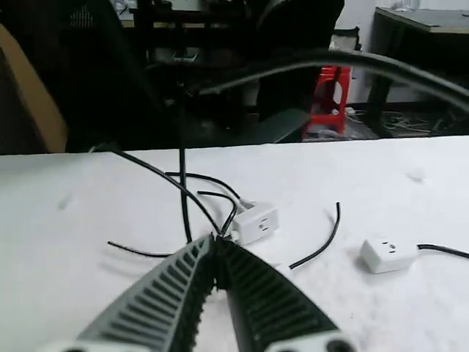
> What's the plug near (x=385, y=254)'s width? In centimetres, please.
~3.2 cm
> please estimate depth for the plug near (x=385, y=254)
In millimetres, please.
~320 mm
